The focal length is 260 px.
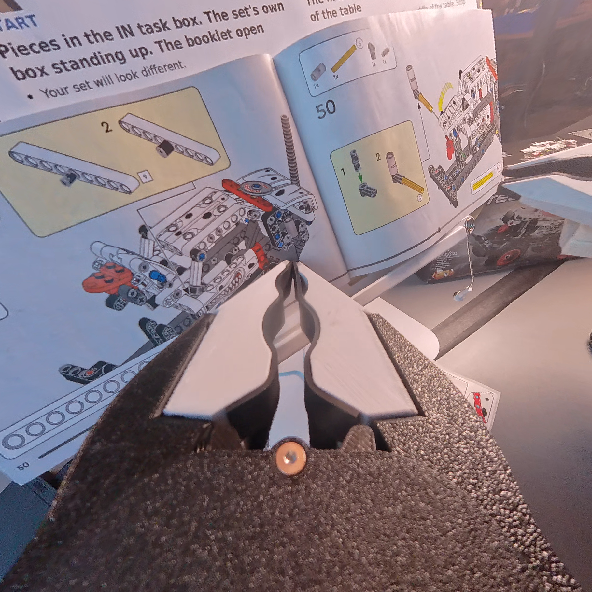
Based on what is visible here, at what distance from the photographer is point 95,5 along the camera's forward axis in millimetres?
98

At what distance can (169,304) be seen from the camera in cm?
12.5

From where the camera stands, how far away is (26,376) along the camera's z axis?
0.111 m

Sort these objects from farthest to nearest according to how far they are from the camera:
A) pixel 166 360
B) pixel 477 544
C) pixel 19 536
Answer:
pixel 19 536 > pixel 166 360 > pixel 477 544

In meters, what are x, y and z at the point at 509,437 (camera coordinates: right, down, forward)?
(0.195, 0.129, 0.240)

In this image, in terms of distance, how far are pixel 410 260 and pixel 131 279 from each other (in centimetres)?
16.4

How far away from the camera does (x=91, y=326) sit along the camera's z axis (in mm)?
115

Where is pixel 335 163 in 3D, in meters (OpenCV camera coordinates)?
(0.022, -0.074, 0.145)

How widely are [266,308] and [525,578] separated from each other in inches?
3.28

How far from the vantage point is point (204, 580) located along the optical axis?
0.128 ft

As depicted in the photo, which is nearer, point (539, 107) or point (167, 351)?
point (167, 351)

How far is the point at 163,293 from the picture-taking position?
123 mm

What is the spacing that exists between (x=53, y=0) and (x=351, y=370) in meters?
0.165

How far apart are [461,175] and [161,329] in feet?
0.740

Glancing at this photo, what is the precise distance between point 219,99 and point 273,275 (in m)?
0.081

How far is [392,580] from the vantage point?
1.53 inches

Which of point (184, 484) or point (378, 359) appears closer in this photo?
point (184, 484)

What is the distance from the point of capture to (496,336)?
0.309m

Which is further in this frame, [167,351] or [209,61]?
[209,61]

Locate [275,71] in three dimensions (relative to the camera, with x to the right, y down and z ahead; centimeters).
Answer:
(-1.0, -11.0, 12.7)

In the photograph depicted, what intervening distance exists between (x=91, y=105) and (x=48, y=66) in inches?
0.74

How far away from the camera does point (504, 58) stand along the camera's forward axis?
37.4 cm

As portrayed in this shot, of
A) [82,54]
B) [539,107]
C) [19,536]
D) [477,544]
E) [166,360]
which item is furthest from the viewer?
[539,107]
